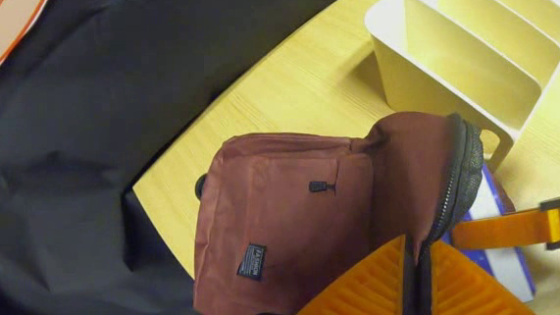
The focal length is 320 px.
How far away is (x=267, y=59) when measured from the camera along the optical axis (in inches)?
23.95

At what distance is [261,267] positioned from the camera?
0.359 m

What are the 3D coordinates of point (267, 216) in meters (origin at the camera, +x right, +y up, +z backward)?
(-0.019, -0.079, -0.375)

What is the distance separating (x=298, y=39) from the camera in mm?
605

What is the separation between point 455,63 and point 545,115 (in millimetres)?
195

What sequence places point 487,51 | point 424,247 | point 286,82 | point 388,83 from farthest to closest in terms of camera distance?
point 286,82 > point 388,83 > point 487,51 > point 424,247

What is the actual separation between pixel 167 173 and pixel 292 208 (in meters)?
0.337

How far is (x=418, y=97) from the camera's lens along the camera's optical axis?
1.229 feet

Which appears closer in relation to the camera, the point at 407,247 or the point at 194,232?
the point at 407,247

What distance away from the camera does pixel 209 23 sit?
1.433 feet

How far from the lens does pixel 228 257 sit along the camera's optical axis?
1.244 ft

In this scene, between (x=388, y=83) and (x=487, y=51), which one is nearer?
(x=487, y=51)

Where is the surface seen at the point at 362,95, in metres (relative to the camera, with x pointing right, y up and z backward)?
(0.138, 0.119, -0.510)

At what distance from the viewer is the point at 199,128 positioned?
60.5 centimetres

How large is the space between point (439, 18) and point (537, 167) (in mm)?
294

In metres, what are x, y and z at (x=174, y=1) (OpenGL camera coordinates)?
(-0.165, 0.220, -0.365)

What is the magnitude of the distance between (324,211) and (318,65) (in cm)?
34.2

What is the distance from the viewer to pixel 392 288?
0.100m

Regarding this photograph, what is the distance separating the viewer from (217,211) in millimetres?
409

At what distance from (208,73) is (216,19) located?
0.116 meters

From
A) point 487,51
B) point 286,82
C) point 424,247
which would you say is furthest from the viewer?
point 286,82

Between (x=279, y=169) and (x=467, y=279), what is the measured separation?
0.999ft
